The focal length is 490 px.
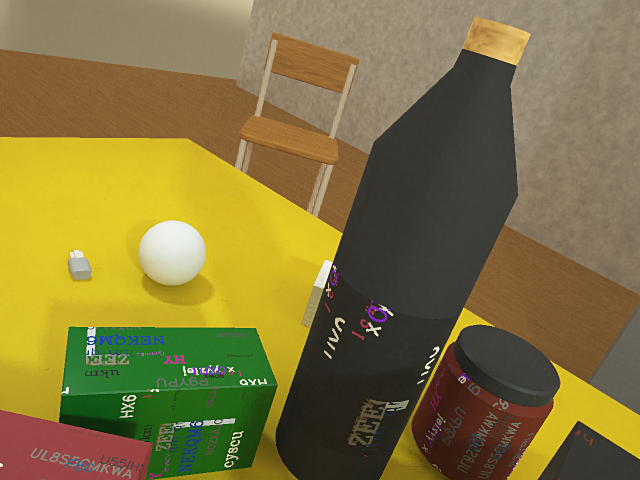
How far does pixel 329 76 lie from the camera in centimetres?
231.1

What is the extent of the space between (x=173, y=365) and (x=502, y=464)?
0.831 feet

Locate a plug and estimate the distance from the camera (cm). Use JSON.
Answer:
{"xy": [79, 265], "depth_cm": 47.4}

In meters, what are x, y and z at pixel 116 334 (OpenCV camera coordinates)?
(-0.129, 0.060, 0.308)

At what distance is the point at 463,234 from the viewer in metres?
0.257

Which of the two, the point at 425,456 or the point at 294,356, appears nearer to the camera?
the point at 425,456

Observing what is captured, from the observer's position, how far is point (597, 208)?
318.1cm

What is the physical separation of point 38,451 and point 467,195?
0.241 metres

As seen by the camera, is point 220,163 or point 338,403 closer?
point 338,403

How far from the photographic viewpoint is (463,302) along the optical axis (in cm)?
29.2

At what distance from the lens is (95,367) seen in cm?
27.9

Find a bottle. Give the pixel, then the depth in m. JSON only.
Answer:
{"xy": [406, 264], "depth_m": 0.266}

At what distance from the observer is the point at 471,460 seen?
0.365m

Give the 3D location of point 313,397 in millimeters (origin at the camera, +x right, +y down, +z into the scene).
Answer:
(-4, 104, 321)

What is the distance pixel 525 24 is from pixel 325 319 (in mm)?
3694

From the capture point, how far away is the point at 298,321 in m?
0.517

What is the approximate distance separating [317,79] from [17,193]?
1.902 meters

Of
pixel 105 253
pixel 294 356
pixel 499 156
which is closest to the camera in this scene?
pixel 499 156

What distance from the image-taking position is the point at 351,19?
14.324ft
